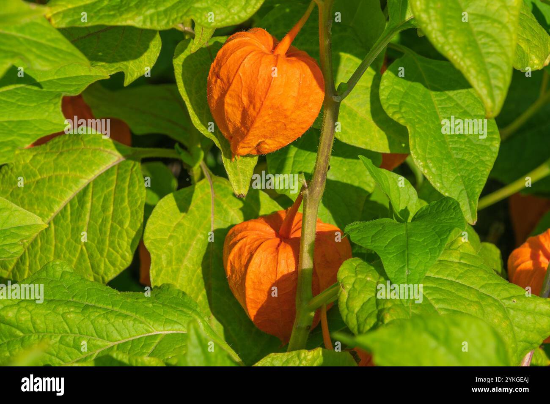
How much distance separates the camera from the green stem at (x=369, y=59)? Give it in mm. The camera is 339 millimetres from the green stem at (x=369, y=59).
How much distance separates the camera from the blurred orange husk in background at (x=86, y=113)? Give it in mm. The camera is 477 millimetres from the blurred orange husk in background at (x=86, y=113).
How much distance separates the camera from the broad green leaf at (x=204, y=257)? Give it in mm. The camera is 412 millimetres from the broad green leaf at (x=204, y=257).
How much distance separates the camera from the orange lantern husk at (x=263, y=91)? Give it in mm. The camera is 334 millimetres from the orange lantern husk at (x=263, y=91).
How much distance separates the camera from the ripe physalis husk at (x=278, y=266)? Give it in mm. The camera is 366 millimetres from the ripe physalis husk at (x=278, y=266).
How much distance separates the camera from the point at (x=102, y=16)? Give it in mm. The camera is 311 millimetres from the point at (x=102, y=16).
